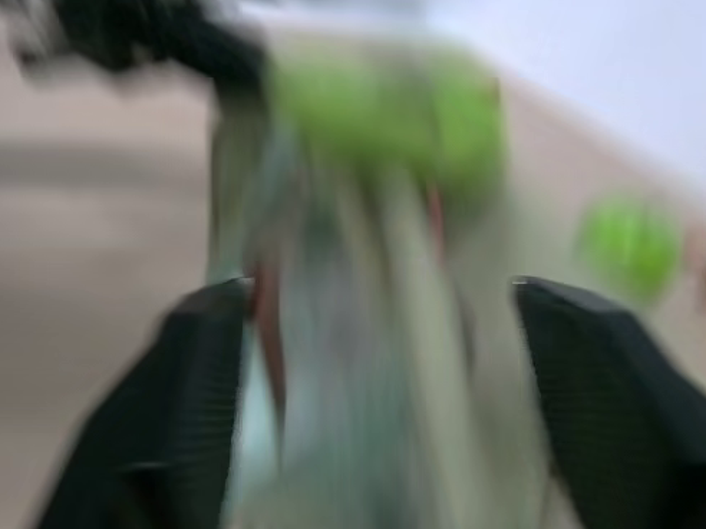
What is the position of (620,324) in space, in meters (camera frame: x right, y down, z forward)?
(0.036, 0.008, 0.079)

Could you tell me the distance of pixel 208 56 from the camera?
0.213m

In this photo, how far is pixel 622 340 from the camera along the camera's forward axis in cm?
7.5

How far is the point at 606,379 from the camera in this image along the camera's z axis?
74 millimetres

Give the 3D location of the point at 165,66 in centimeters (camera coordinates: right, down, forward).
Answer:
(-7.7, -8.2, 22.7)

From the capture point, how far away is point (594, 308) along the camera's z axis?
82 millimetres

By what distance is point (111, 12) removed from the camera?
0.216m

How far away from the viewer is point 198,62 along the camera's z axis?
216mm

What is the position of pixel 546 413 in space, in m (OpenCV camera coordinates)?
(0.030, 0.023, 0.090)

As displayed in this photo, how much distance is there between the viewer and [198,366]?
7.2 cm

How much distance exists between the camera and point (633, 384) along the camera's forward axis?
0.070 m

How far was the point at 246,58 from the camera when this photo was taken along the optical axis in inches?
8.17
